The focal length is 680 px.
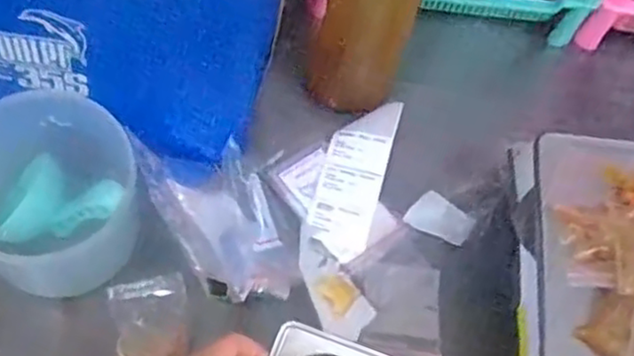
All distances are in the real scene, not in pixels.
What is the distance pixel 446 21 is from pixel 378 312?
0.33 meters

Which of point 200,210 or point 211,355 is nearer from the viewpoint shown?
point 211,355

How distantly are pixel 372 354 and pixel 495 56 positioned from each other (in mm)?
428

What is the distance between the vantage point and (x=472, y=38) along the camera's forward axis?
801 millimetres

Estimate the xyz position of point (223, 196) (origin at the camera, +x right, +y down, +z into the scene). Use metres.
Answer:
(-0.091, 0.018, 0.647)

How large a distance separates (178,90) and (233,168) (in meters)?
0.09

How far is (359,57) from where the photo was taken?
0.66m

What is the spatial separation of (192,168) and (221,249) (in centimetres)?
8.2

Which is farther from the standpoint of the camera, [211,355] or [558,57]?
[558,57]

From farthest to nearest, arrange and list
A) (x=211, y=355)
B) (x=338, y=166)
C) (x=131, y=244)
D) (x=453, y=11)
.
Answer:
1. (x=453, y=11)
2. (x=338, y=166)
3. (x=131, y=244)
4. (x=211, y=355)

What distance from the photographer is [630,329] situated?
553mm

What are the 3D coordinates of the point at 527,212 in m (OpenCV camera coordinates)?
(0.180, 0.033, 0.649)

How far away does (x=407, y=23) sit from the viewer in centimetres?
65.4

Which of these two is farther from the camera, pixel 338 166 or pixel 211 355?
pixel 338 166

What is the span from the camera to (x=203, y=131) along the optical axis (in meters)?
0.64

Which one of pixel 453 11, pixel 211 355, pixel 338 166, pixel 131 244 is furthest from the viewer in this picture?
pixel 453 11

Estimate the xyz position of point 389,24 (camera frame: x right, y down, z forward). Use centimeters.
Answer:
(5.7, -13.1, 63.0)

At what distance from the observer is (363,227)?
69.5 cm

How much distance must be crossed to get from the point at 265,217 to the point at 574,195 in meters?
0.26

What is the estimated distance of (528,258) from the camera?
0.63 meters

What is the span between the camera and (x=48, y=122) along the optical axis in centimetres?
60.8

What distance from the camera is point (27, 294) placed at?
0.62m

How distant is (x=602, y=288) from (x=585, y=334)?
0.124 ft
